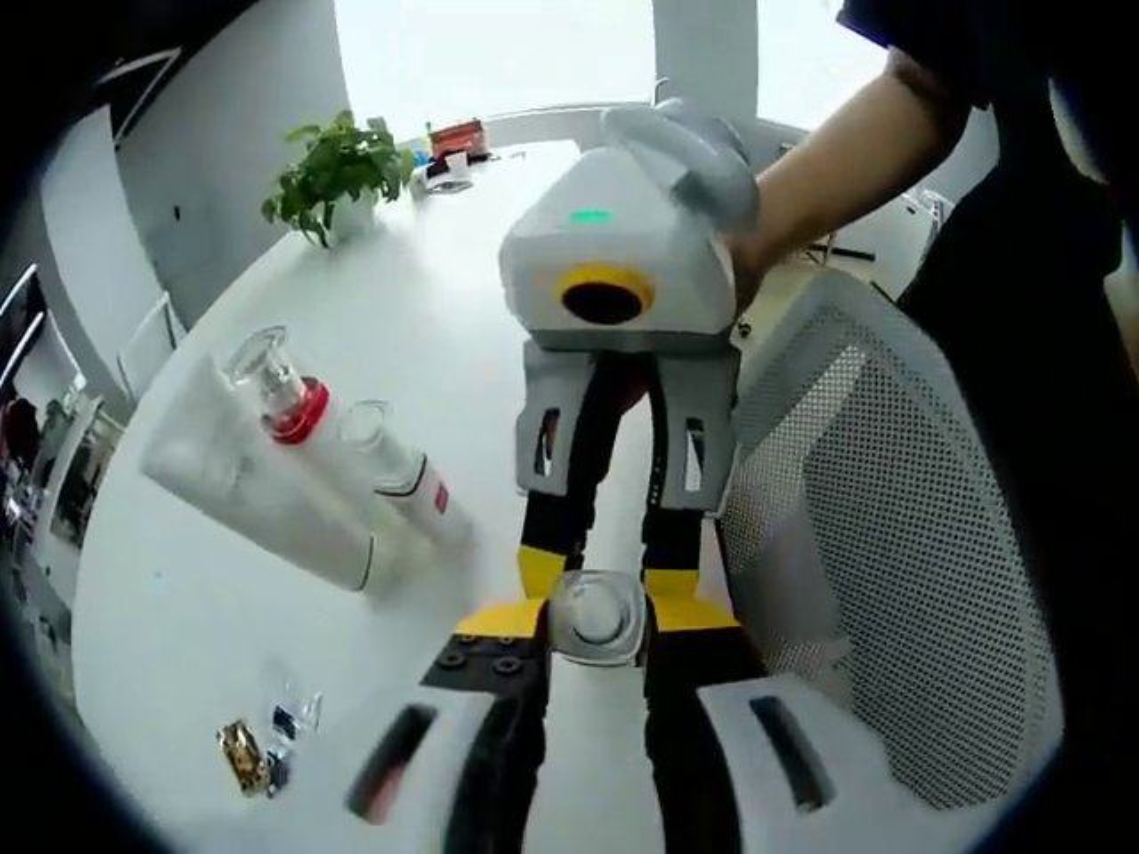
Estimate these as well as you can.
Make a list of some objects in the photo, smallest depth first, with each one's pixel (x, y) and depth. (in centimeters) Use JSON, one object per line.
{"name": "white cylindrical container", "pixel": [404, 479], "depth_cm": 17.3}
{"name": "green potted plant", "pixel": [330, 196], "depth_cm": 58.0}
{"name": "white cylindrical container", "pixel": [458, 168], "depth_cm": 99.1}

